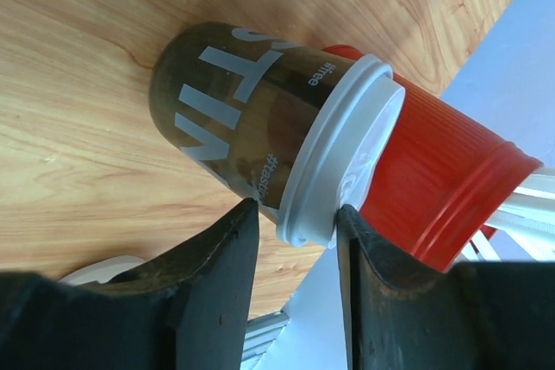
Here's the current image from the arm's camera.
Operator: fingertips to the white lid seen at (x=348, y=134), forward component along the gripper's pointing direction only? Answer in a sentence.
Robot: Counting only the direction the gripper points, the white lid seen at (x=348, y=134) is ahead of the jaw tips by 0.7 cm.
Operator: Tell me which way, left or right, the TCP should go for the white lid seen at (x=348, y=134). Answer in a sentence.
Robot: The white lid seen at (x=348, y=134) is positioned to the gripper's right.
